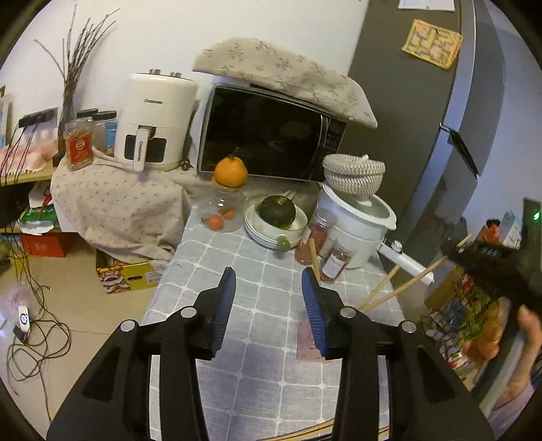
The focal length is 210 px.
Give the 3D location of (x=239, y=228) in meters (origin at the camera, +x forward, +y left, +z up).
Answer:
(0.593, 0.090, -0.019)

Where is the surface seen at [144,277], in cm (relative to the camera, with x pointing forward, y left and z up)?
(62.2, 44.8, -19.7)

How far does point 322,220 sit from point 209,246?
281 millimetres

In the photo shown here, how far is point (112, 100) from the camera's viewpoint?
537mm

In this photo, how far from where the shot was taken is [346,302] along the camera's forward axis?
1.524 feet

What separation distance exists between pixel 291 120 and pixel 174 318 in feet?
1.973

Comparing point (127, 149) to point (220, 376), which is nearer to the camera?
point (220, 376)

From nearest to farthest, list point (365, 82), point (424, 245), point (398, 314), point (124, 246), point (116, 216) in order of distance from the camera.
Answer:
1. point (398, 314)
2. point (116, 216)
3. point (124, 246)
4. point (365, 82)
5. point (424, 245)

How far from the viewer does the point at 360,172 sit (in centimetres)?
46.4

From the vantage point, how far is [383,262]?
2.350ft

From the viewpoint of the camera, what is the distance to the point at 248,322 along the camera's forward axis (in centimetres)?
36.3

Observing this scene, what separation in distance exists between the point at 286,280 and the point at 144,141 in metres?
0.501

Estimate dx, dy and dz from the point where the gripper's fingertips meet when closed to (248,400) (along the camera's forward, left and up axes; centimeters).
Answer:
(10.3, 3.5, -24.2)

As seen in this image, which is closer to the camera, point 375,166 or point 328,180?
point 375,166

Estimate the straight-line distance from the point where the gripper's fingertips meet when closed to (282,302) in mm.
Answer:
326

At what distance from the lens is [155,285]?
0.663 m

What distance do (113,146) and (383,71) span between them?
106.2cm

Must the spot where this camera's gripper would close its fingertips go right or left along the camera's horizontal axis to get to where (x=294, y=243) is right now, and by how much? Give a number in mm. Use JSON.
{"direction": "right", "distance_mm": 62}

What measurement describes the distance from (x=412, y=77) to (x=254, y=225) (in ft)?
2.603

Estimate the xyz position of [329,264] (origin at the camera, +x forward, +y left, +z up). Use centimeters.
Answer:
(48.3, -14.0, -10.3)

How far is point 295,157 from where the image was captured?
0.640 meters

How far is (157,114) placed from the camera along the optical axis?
45.4cm

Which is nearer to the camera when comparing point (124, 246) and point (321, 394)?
point (321, 394)

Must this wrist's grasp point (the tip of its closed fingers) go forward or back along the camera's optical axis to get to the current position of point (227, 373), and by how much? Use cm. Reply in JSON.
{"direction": "forward", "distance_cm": 13.7}

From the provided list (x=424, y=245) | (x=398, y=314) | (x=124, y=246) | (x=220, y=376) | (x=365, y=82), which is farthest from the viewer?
(x=424, y=245)

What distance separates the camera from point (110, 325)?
48.0 cm

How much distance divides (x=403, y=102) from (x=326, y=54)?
44.3 cm
